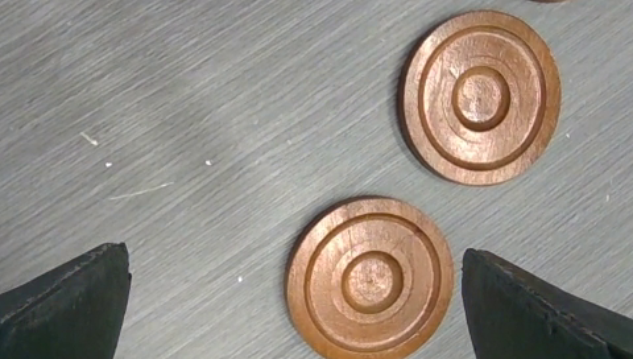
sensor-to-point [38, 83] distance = 0.31m.
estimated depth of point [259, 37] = 0.33m.
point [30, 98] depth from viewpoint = 0.31m.
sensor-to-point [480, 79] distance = 0.36m.
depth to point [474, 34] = 0.35m.
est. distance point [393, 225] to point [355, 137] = 0.06m.
